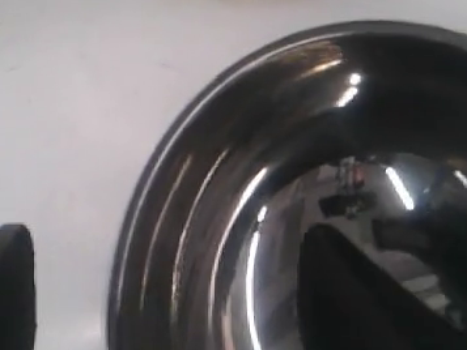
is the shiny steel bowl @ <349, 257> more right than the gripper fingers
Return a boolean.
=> true
